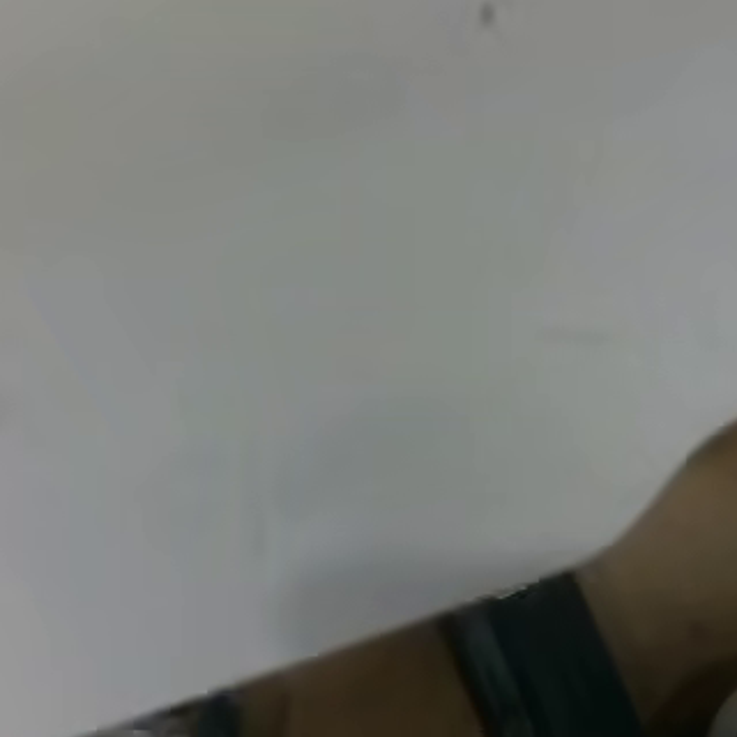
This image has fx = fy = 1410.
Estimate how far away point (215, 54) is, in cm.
41.7
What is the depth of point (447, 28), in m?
0.42
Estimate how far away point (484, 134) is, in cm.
41.6
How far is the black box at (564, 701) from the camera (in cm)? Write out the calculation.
Real size ≈ 11.9 cm
Edge pixels: (487, 734), (621, 678)
Size in pixels = √((621 - 487)² + (734 - 678)²) = 145 px
Distance = focal length × real size / size in pixels = 1410 × 11.9 / 145 = 115.7 cm
